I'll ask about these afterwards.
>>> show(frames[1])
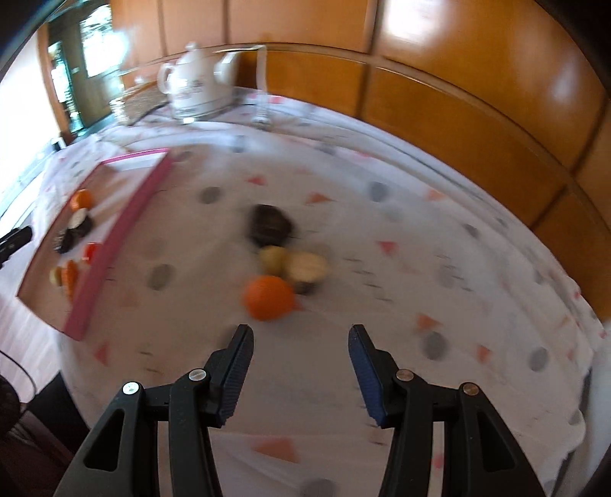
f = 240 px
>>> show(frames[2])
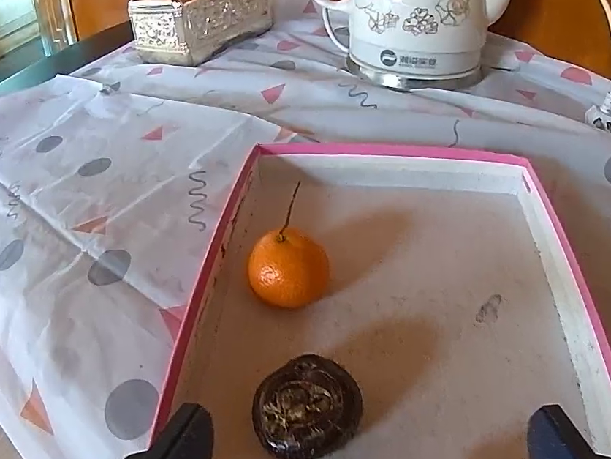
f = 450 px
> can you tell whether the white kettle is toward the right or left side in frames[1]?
left
